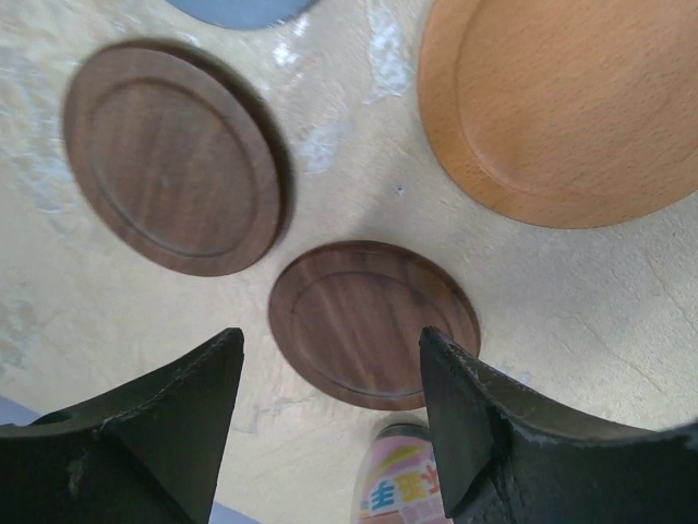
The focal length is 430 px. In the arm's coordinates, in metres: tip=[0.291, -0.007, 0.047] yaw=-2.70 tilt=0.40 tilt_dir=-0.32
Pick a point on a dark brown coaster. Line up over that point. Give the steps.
Dark brown coaster: at (352, 305)
Going straight down, the gripper lands at: (351, 295)
Error right in the image ≈ 0.000 m
Error up in the image ≈ -0.004 m
Image right, in the arm's axes = (cos(yaw), sin(yaw)) = (cos(-2.70), sin(-2.70)) = (-0.904, -0.427)
Image up, in the arm's axes = (-sin(yaw), cos(yaw)) = (0.427, -0.904)
Move = error right × image right + error up × image up = 0.000 × (-0.904, -0.427) + (-0.004) × (0.427, -0.904) = (-0.002, 0.004) m
New position = tip + move = (0.291, -0.007) + (-0.002, 0.004) = (0.289, -0.003) m
Length of the move = √((-0.002)² + 0.004²) = 0.004 m
Lined up already (within 0.02 m)? 0.004 < 0.02, so yes
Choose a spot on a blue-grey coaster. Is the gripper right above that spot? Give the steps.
Blue-grey coaster: at (275, 16)
Going straight down, the gripper lands at: (351, 295)
Error right in the image ≈ -0.024 m
Error up in the image ≈ 0.097 m
Image right, in the arm's axes = (cos(yaw), sin(yaw)) = (cos(-2.70), sin(-2.70)) = (-0.904, -0.427)
Image up, in the arm's axes = (-sin(yaw), cos(yaw)) = (0.427, -0.904)
Move = error right × image right + error up × image up = -0.024 × (-0.904, -0.427) + 0.097 × (0.427, -0.904) = (0.063, -0.077) m
New position = tip + move = (0.291, -0.007) + (0.063, -0.077) = (0.354, -0.084) m
Length of the move = √(0.063² + (-0.077)²) = 0.099 m
Lined up (within 0.02 m)? 0.099 ≥ 0.02, so no
